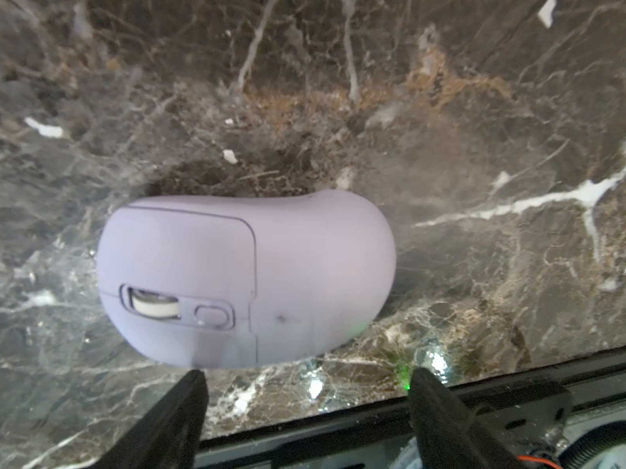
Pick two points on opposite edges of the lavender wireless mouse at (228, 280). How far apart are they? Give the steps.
Physical span ≈ 9.9 cm
Endpoints: (99, 286), (393, 274)
Span in the image = sqrt((393 - 99)^2 + (286 - 274)^2) = 294 px
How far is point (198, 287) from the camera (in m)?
0.08
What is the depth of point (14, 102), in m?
0.08
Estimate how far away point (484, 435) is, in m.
0.07
